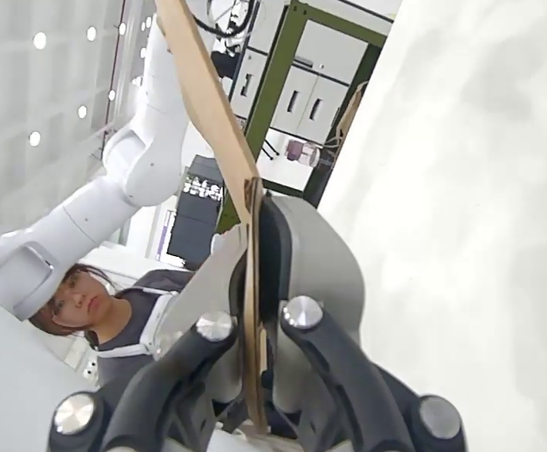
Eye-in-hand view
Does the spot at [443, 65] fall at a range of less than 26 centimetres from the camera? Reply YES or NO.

NO

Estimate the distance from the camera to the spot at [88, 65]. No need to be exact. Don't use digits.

Six hundred three centimetres

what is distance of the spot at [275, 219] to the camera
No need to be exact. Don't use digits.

Eleven centimetres

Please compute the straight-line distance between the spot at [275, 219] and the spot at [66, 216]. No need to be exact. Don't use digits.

Fifty-four centimetres

